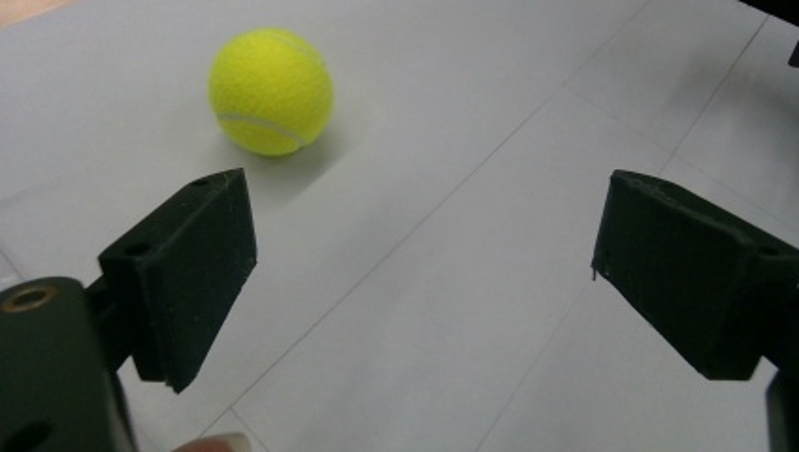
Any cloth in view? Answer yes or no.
No

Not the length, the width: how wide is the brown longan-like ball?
Brown longan-like ball not found

Point to a ball, then give the depth in cm.
column 270, row 89, 20 centimetres

